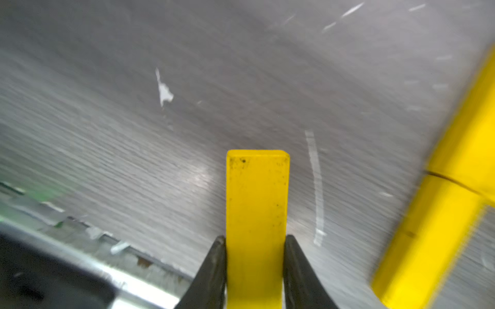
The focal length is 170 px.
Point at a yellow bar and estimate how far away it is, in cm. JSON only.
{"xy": [256, 169], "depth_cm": 7.6}
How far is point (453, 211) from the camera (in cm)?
10.5
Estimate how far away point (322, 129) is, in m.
0.110
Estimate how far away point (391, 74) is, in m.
0.107
